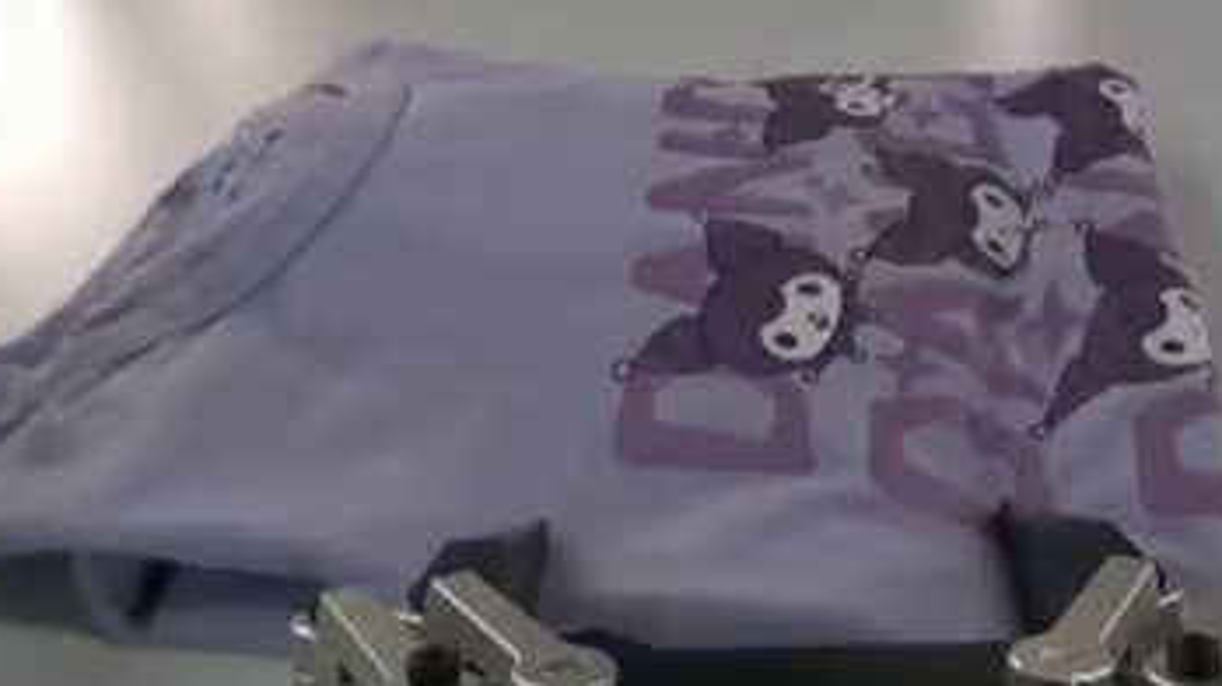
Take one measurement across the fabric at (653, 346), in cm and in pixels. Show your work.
True size ≈ 27.9 cm
Edge pixels: (8, 346), (1206, 346)
Apparent size = 1206 − 8 = 1198 px
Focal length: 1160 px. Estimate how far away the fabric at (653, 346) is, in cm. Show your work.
Distance from the camera = focal length × true size / apparent size = 1160 × 27.9 / 1198 = 27.0 cm
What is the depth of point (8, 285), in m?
0.349
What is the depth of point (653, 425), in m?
0.237
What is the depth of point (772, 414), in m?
0.234
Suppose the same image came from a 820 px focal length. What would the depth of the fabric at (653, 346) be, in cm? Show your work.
Distance from the camera = focal length × true size / apparent size = 820 × 27.9 / 1198 = 19.1 cm
